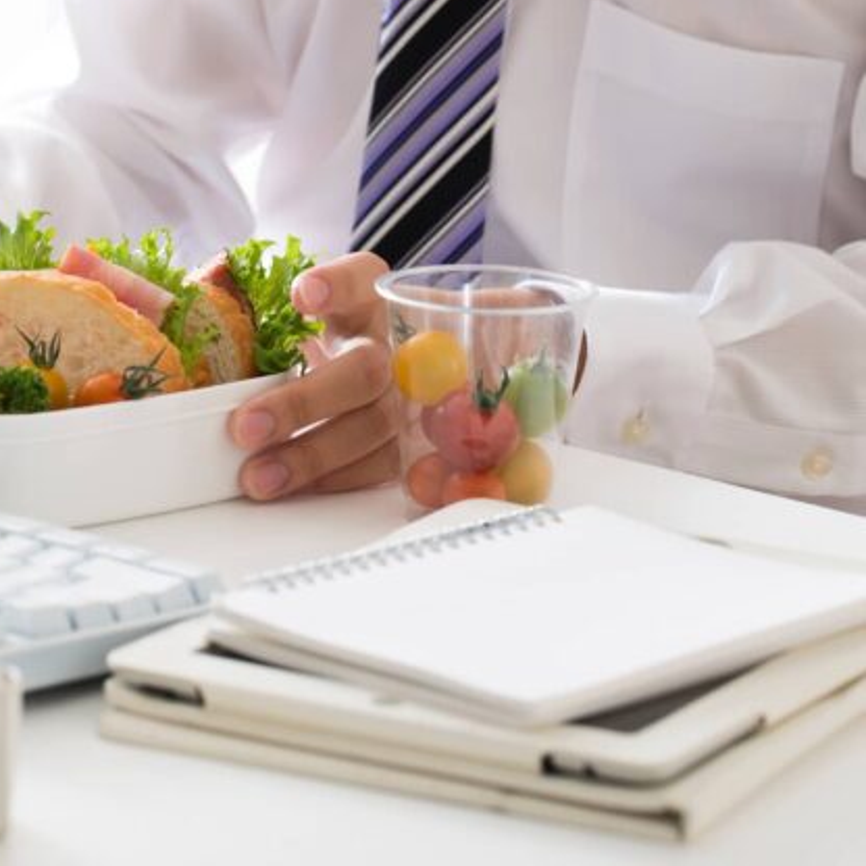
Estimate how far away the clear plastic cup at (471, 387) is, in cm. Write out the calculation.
Edge pixels: (483, 266), (483, 498)
Physical size ≈ 7.8 cm
Apparent size = 498 − 266 = 232 px
Focal length ≈ 4230 px
Depth = focal length × physical size / apparent size = 4230 × 7.8 / 232 = 142.2 cm
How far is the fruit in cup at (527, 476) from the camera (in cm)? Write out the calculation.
Edge pixels: (527, 440), (527, 505)
Physical size ≈ 2.2 cm
Apparent size = 505 − 440 = 65 px
Depth = focal length × physical size / apparent size = 4230 × 2.2 / 65 = 143.2 cm
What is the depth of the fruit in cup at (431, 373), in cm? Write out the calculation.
Edge pixels: (431, 330), (431, 406)
Physical size ≈ 2.6 cm
Apparent size = 406 − 330 = 76 px
Depth = focal length × physical size / apparent size = 4230 × 2.6 / 76 = 144.7 cm
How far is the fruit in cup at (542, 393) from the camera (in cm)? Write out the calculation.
Edge pixels: (538, 358), (538, 438)
Physical size ≈ 2.7 cm
Apparent size = 438 − 358 = 80 px
Depth = focal length × physical size / apparent size = 4230 × 2.7 / 80 = 142.8 cm
